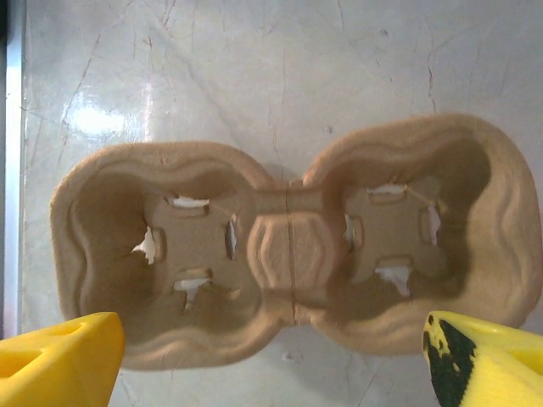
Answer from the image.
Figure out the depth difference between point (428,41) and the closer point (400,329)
roughly 3.3 cm
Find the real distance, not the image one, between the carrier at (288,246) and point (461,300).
roughly 8.8 cm
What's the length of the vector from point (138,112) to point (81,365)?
roughly 14.9 cm
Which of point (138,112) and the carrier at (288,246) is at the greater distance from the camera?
point (138,112)
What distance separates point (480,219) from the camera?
roughly 15.2 cm
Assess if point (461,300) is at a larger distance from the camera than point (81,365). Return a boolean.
true
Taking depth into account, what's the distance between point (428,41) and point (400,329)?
roughly 15.3 cm
